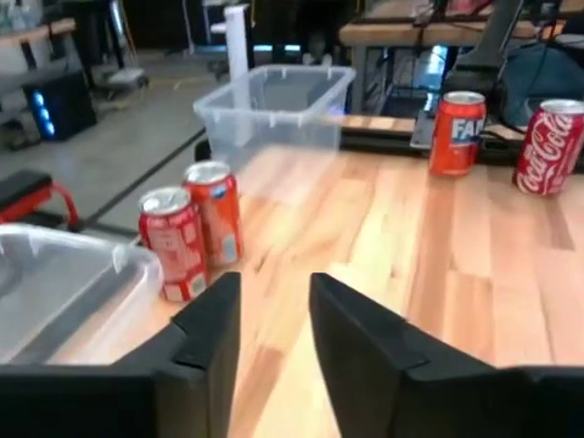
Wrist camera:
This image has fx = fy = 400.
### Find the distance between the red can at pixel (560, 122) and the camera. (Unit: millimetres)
The red can at pixel (560, 122) lies at roughly 497 millimetres from the camera.

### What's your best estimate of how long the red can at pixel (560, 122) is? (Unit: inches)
Lengthwise, the red can at pixel (560, 122) comes in at around 5 inches.

